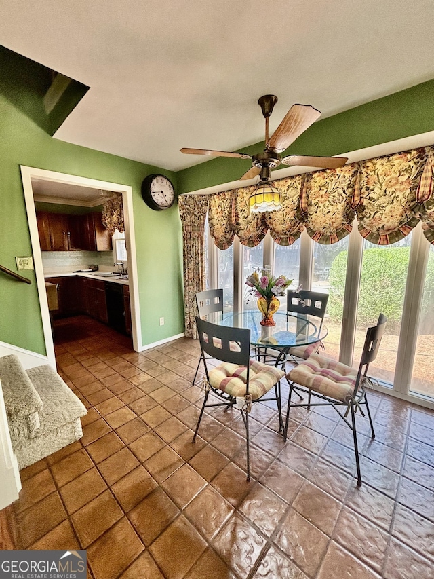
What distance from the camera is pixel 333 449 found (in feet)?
5.60

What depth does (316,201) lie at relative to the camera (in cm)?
236

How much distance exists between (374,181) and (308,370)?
1.68 meters

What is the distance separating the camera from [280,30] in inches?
45.8

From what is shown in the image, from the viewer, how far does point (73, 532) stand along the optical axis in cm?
120

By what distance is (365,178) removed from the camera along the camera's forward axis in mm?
2064

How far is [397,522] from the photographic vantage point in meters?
1.24

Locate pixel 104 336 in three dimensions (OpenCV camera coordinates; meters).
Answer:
(-1.87, 0.78, 3.93)

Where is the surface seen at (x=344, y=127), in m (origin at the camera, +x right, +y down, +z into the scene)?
(1.05, -1.33, 1.95)

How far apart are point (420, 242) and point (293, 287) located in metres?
1.26

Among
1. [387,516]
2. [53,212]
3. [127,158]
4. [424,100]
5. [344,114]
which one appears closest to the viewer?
[387,516]

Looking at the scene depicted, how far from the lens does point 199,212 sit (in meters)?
3.44

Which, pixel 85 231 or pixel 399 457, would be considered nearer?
pixel 399 457

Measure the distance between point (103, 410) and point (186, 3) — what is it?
2.74 meters

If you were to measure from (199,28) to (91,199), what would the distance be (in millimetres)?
4527

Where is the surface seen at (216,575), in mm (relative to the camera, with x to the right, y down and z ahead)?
(-1, 1257, 1040)

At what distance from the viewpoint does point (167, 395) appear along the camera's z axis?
2.34 m

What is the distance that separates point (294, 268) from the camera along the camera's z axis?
2.89 metres

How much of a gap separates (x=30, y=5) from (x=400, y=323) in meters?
3.24

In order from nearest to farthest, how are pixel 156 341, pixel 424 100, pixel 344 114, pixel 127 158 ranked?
pixel 424 100
pixel 344 114
pixel 127 158
pixel 156 341

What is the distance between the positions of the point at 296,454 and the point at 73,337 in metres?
3.71

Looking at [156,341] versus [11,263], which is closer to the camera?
[11,263]

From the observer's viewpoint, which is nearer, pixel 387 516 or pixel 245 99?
pixel 387 516
